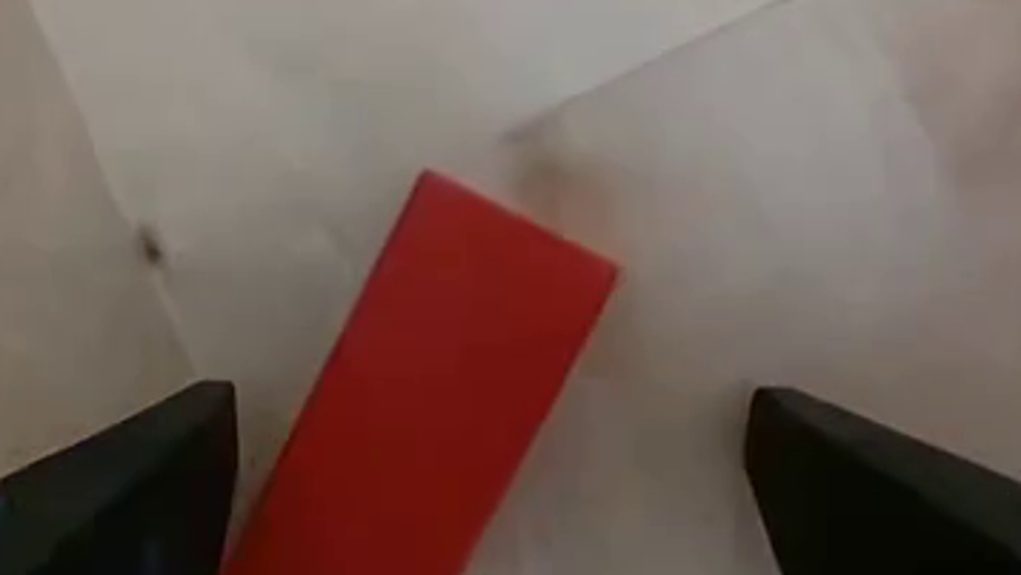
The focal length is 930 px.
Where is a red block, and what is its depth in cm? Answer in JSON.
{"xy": [481, 298], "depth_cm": 9.9}
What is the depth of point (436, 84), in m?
0.115
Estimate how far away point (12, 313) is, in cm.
12.1
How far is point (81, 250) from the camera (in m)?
0.120
